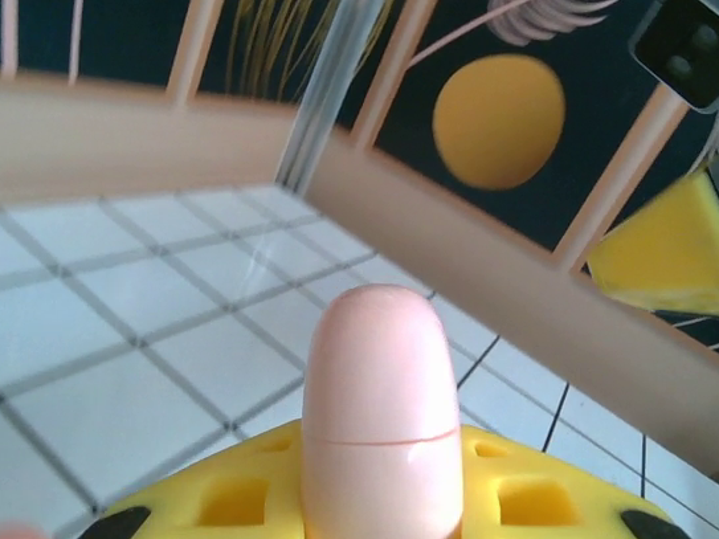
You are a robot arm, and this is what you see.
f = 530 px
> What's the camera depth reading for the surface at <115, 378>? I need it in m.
Somewhere near 0.365 m.
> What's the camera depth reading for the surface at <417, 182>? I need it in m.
Somewhere near 0.768 m.
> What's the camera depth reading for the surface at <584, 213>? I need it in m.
Somewhere near 0.664 m.
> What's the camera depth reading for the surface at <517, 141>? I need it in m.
Somewhere near 0.689 m.
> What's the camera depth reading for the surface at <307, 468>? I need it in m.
Somewhere near 0.064 m.
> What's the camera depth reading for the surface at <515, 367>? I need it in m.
Somewhere near 0.615 m.
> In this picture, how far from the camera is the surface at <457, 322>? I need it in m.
0.655 m.
